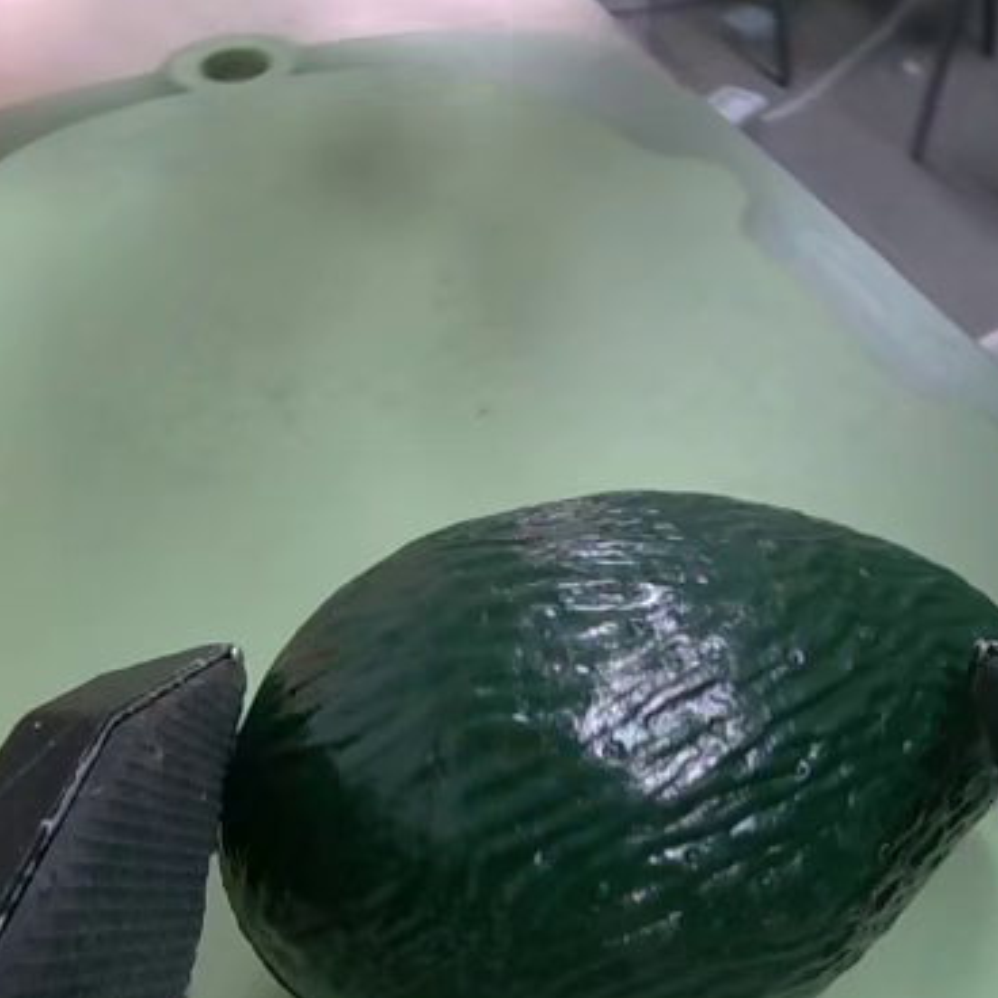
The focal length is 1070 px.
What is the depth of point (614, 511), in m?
0.107
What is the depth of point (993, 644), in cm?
9.8
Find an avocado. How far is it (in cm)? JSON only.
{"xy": [606, 771], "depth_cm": 8.3}
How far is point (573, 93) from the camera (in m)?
0.278
